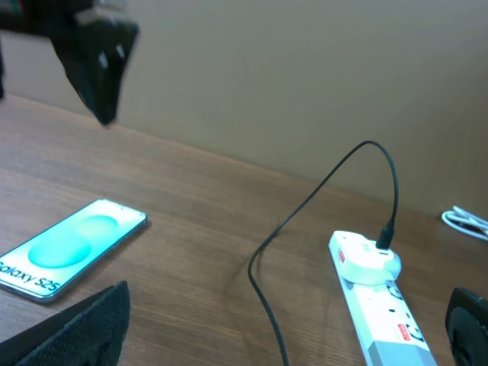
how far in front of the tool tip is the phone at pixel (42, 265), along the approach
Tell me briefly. Approx. 6.4 inches.
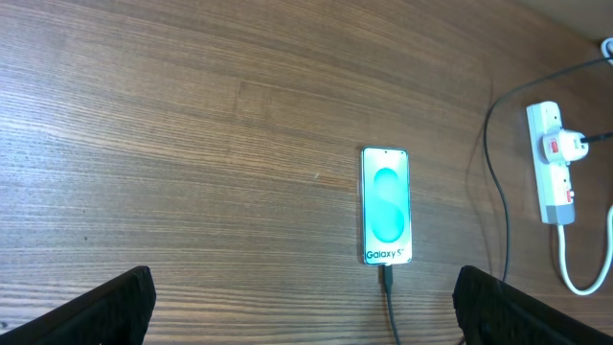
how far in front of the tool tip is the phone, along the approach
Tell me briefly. Approx. 10.5 inches.
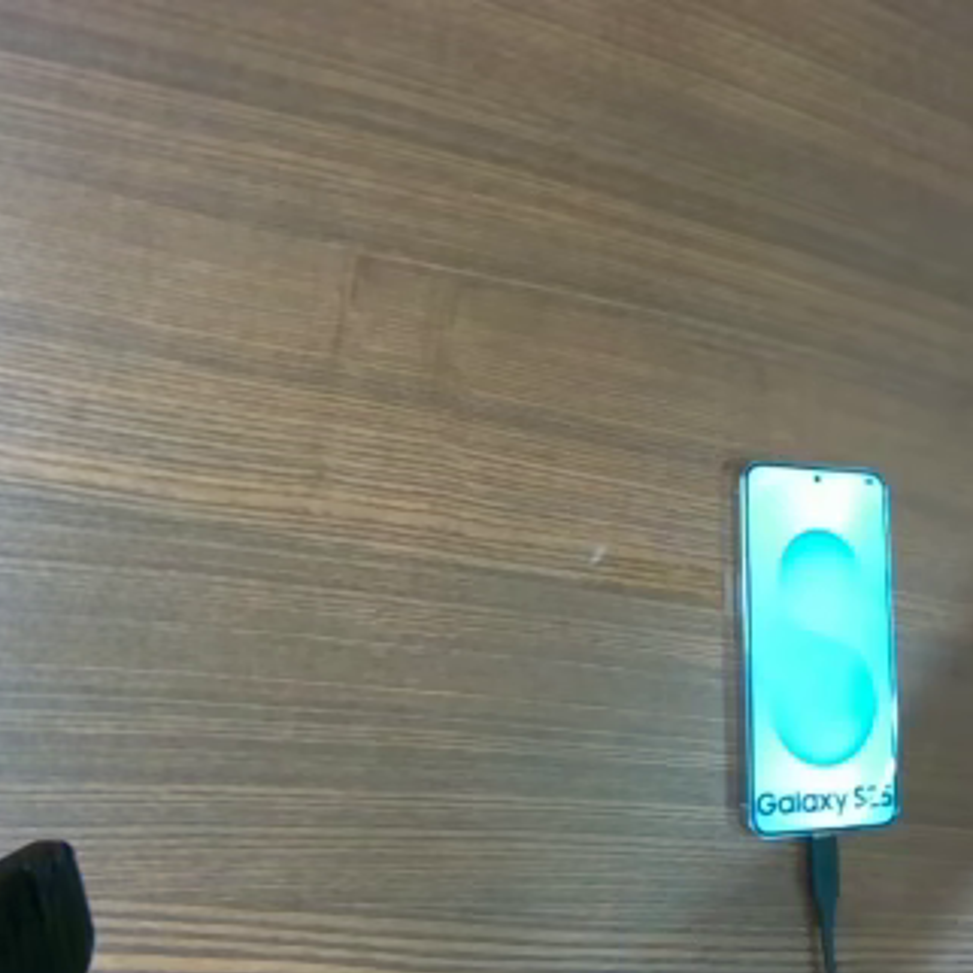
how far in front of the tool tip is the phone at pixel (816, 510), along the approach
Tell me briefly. Approx. 11.6 inches.
